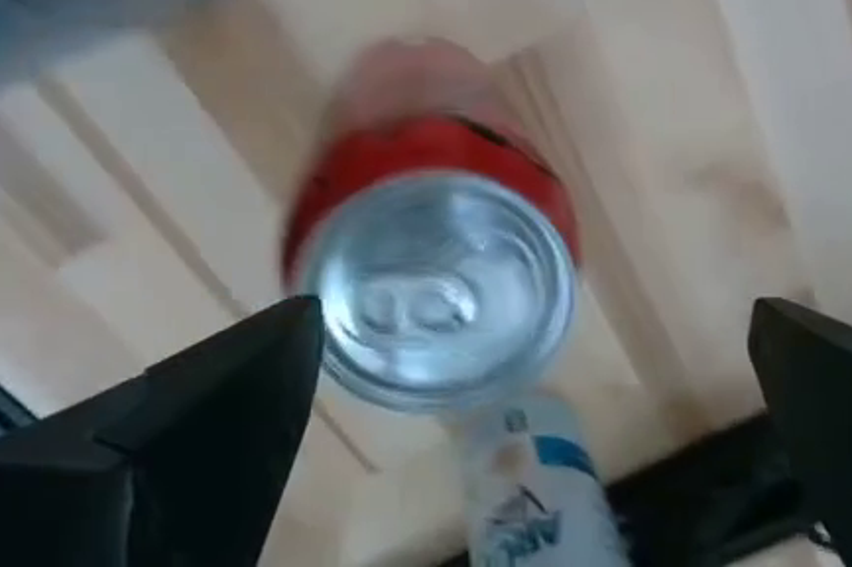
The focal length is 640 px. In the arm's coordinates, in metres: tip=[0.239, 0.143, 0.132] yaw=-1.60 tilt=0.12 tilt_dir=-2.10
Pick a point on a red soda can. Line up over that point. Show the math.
Red soda can: pixel (431, 280)
Where the gripper would land: (526, 275)
Gap right in the image ≈ -0.018 m
Gap up in the image ≈ 0.000 m
Image right, in the arm's axes = (cos(yaw), sin(yaw)) = (cos(-1.60), sin(-1.60)) = (-0.029, -1.000)
Image up, in the arm's axes = (-sin(yaw), cos(yaw)) = (1.000, -0.029)
Move = gap right × image right + gap up × image up = -0.018 × (-0.029, -1.000) + 0.000 × (1.000, -0.029) = (0.001, 0.018) m
Goal = tip + move = (0.239, 0.143) + (0.001, 0.018) = (0.240, 0.161) m
Length of the move = √(0.001² + 0.018²) = 0.018 m
Lined up before moving (within 0.02 m)? 0.018 < 0.02, so yes
